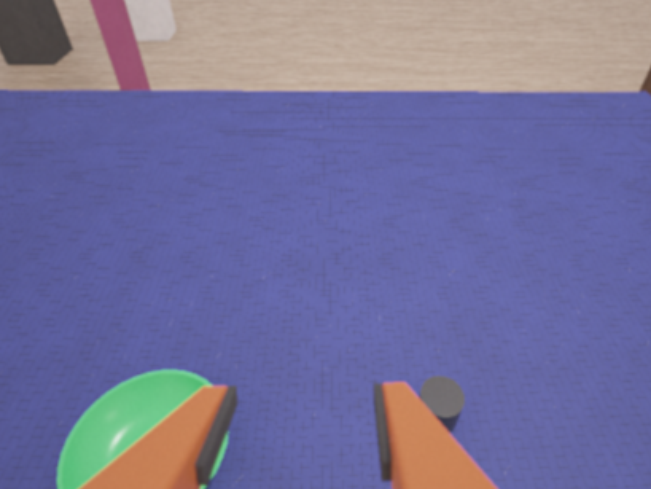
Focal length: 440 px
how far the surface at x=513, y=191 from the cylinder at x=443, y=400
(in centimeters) Looks like 39.7cm.
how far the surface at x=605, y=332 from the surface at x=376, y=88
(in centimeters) Looks like 215.6cm.
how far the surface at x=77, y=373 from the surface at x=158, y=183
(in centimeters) Looks like 31.8cm.
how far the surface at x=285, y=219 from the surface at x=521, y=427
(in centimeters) Looks like 38.3cm.
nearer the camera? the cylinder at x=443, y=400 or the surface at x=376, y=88 The nearer one is the cylinder at x=443, y=400.
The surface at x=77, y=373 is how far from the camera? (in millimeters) Around 461mm.
